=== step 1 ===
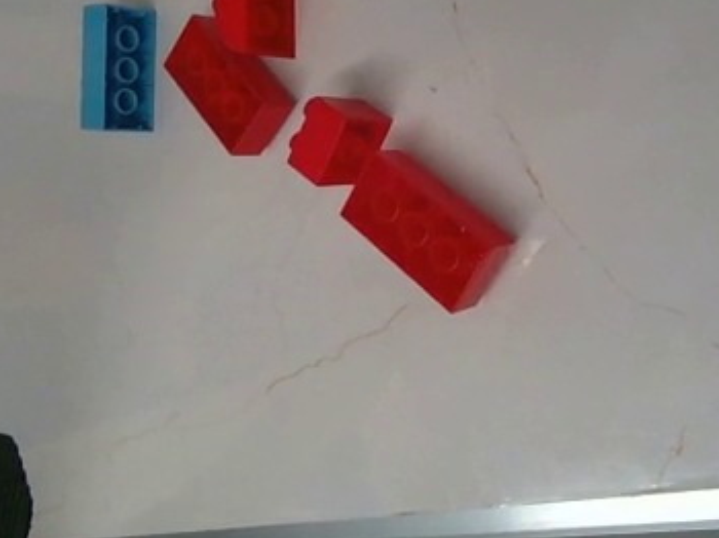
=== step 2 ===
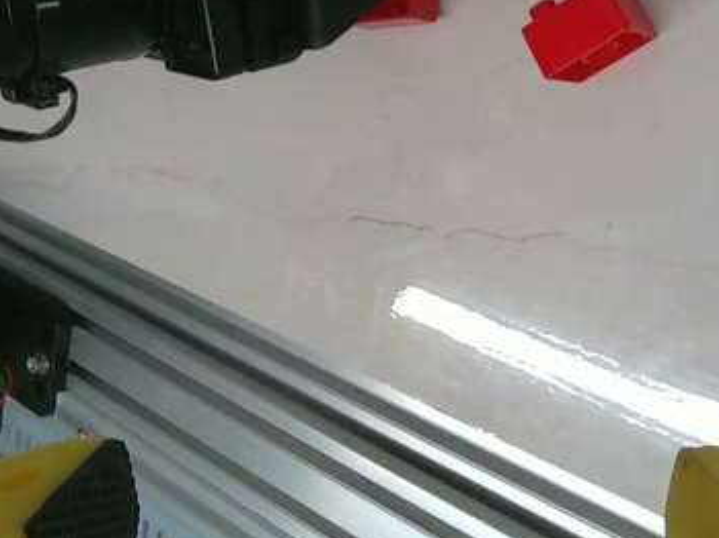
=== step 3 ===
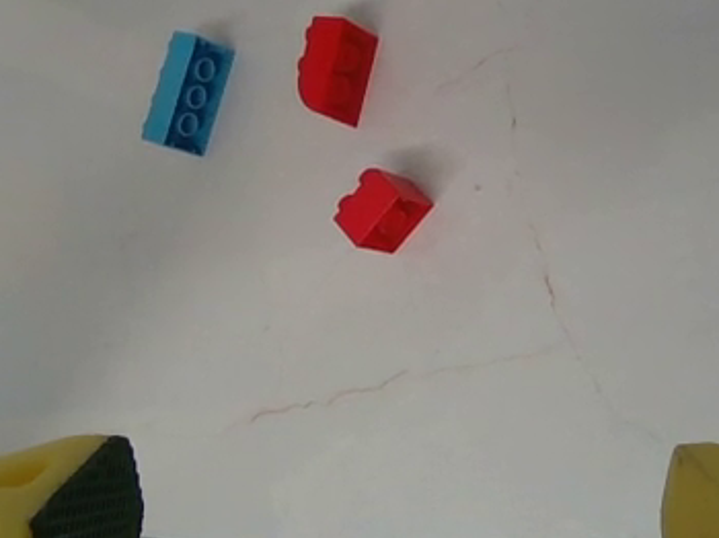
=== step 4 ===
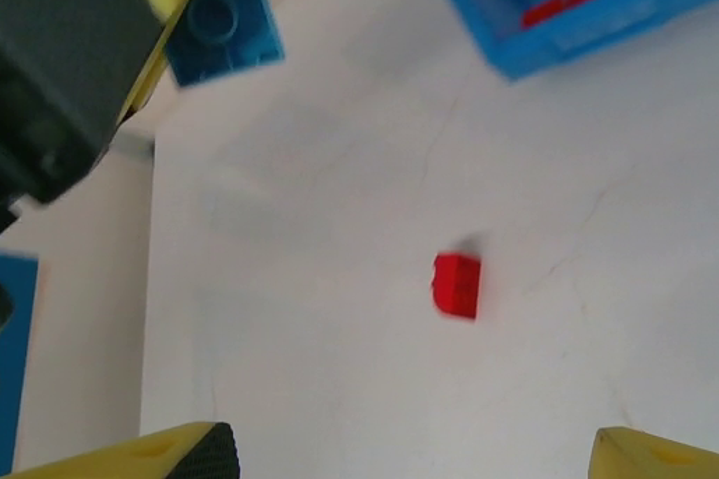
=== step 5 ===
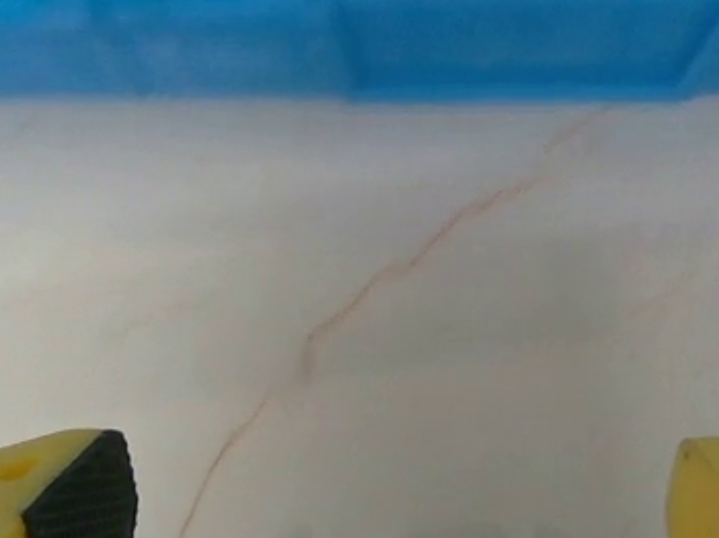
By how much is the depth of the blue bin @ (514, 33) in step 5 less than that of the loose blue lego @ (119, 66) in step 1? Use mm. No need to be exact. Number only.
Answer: 267
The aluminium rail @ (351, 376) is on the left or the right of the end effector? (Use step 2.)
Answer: left
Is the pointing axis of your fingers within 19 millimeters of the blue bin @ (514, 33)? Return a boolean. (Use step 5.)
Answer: false
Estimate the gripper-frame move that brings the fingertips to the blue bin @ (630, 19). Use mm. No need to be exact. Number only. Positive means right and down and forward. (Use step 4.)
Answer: 135, -52, 297
